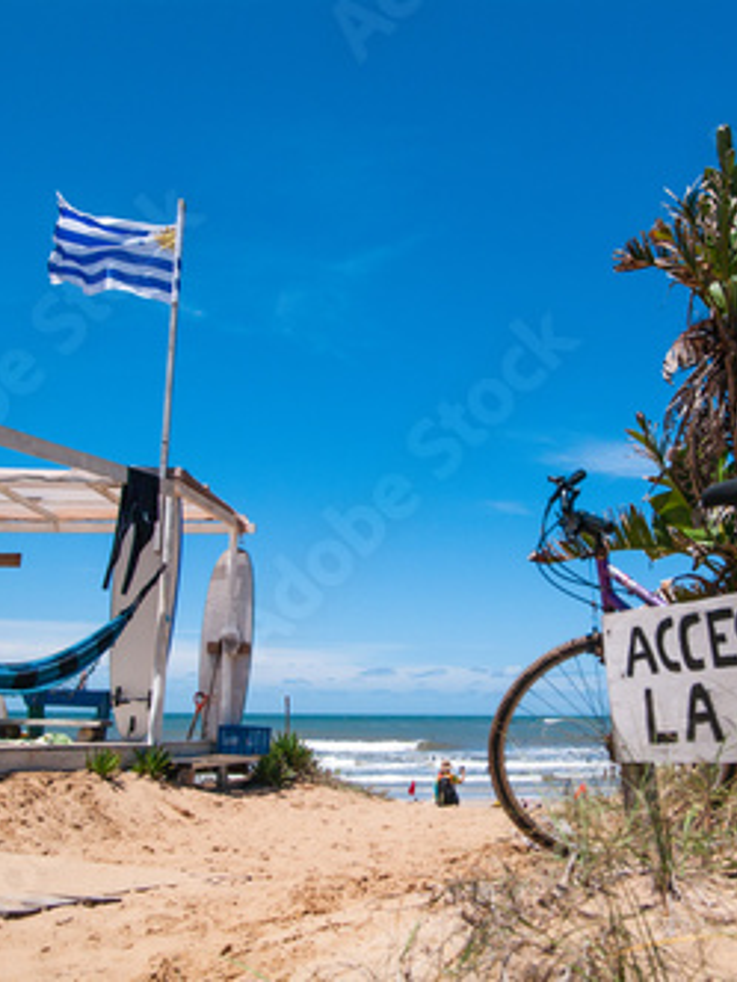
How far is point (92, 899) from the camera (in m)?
4.039
